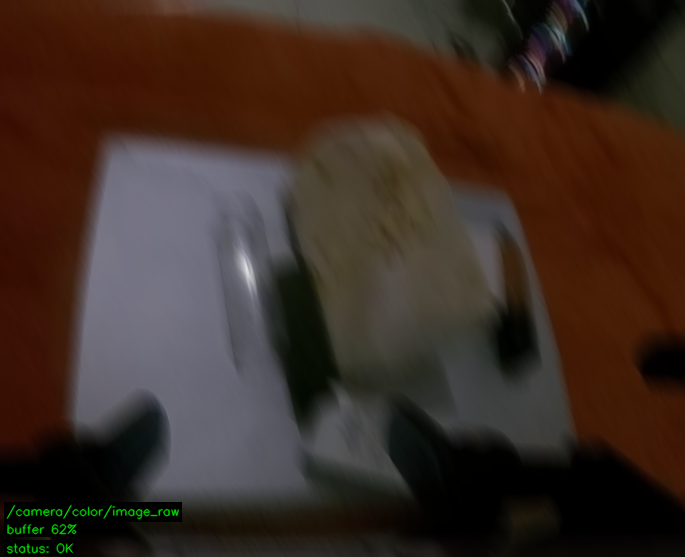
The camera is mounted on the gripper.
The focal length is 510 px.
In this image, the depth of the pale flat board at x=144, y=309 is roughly 29.5 cm.
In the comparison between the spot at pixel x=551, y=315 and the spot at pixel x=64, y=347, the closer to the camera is the spot at pixel x=64, y=347.
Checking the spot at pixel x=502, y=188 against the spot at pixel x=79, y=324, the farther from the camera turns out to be the spot at pixel x=502, y=188.
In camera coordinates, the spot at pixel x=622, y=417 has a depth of 42.2 cm.
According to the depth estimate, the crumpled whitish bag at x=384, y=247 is 28.5 cm from the camera.
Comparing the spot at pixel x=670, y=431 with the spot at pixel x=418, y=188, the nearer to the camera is the spot at pixel x=418, y=188.
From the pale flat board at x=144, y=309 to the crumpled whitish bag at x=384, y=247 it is 14.8 cm.
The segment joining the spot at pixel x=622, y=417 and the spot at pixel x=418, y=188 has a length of 31.9 cm.
